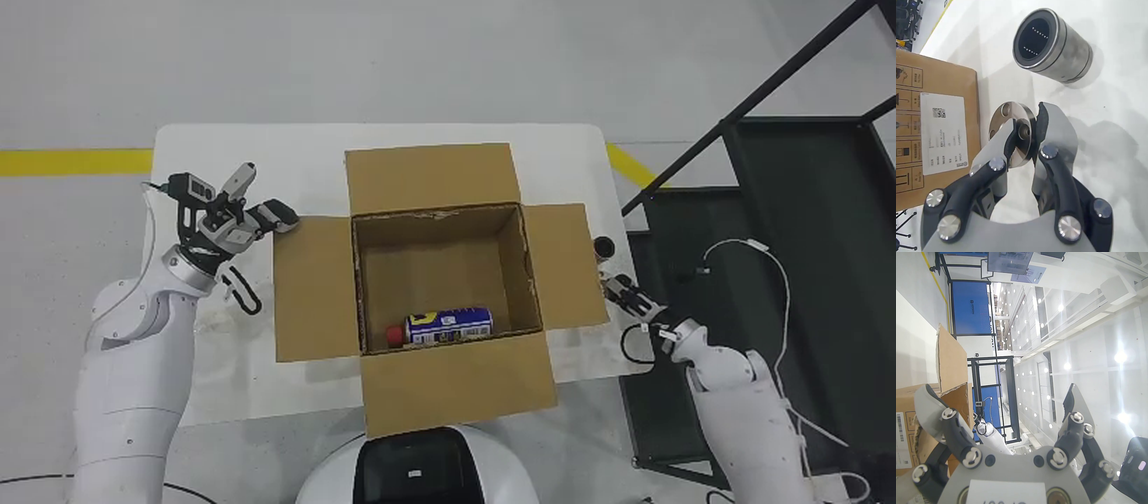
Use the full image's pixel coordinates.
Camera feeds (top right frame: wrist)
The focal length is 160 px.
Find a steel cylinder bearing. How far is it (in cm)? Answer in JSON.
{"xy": [1054, 46], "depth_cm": 12.3}
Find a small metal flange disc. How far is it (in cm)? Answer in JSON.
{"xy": [1002, 116], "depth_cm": 14.1}
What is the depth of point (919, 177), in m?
0.22
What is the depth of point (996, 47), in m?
0.29
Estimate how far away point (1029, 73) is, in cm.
23.4
